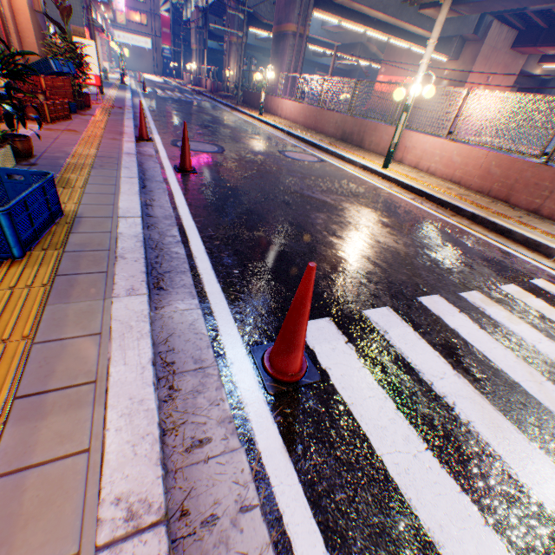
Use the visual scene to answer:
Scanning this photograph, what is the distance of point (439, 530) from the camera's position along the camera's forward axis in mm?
1326

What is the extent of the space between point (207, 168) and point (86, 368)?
206 inches

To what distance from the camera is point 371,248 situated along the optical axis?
3906 millimetres

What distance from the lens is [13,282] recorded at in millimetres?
1886

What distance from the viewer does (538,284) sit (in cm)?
387

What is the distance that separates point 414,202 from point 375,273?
13.5ft

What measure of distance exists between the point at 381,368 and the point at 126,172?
4.34 meters

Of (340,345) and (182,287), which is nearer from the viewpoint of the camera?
(340,345)

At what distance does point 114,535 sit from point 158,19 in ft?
230

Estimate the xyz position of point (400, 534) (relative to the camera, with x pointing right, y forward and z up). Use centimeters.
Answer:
(57, 129, -119)

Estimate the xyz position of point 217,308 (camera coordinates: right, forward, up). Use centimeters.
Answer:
(-51, 235, -26)

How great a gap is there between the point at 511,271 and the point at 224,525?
15.7ft

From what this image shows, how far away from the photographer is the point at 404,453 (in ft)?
5.24

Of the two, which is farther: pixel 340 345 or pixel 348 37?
pixel 348 37

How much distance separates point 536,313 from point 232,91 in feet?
110

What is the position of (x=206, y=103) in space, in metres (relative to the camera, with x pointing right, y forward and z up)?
(-5.12, 20.11, 12.60)

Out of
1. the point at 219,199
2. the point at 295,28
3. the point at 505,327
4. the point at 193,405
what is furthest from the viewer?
the point at 295,28

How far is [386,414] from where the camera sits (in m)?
1.79

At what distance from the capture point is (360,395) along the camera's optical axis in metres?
1.87

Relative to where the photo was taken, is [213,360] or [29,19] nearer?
[213,360]

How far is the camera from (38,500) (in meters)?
1.02

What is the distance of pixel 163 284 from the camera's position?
2.46 meters

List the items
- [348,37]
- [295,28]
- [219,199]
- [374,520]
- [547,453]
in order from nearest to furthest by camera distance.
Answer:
[374,520] < [547,453] < [219,199] < [295,28] < [348,37]
